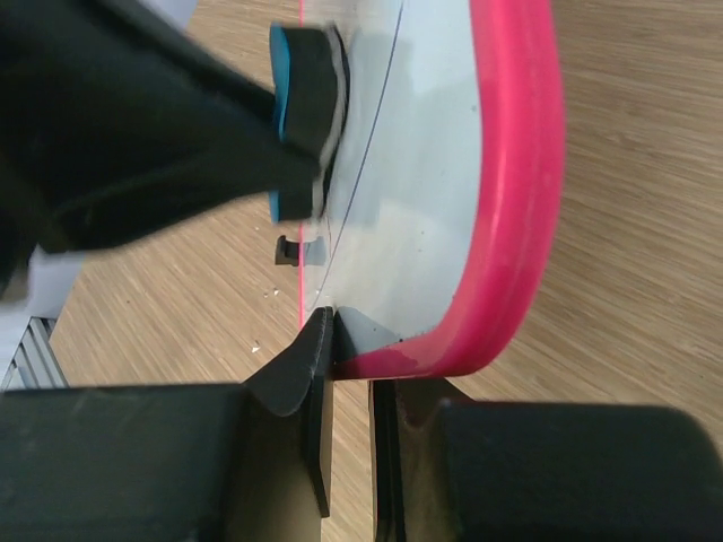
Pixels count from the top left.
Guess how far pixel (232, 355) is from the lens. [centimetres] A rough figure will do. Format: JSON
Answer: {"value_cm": 37}
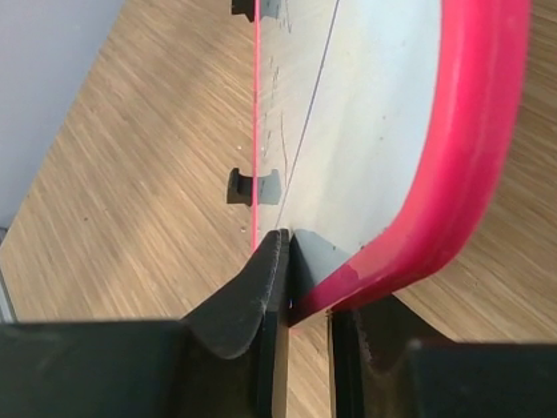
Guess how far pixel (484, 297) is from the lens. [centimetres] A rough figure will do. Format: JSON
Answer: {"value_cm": 24}
